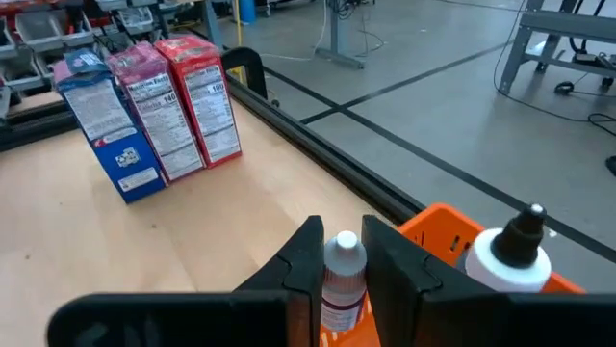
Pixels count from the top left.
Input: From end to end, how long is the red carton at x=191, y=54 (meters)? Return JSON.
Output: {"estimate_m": 0.129}
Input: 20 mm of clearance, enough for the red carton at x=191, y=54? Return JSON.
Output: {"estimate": false}
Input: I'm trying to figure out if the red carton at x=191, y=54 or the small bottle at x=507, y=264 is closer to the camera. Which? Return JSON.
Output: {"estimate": "small bottle"}
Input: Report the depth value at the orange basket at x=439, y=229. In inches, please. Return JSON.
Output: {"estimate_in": 7.9}
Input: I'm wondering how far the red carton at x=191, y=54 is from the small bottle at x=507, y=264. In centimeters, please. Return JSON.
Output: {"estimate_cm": 27.6}
